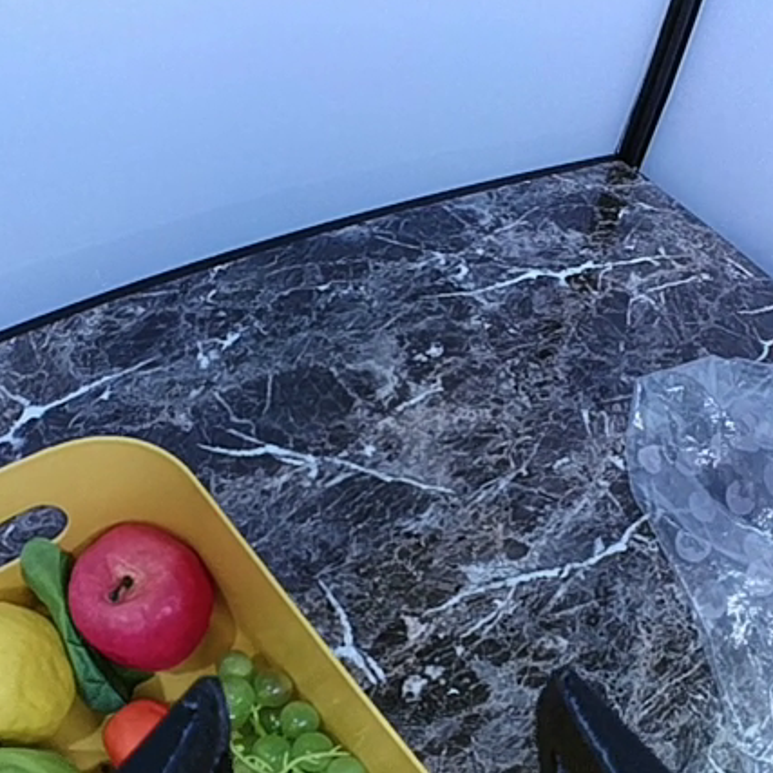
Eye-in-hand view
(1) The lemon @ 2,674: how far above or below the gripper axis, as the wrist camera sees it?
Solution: down 5.1 inches
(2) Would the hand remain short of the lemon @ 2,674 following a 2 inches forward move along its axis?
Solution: yes
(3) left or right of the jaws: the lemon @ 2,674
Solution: left
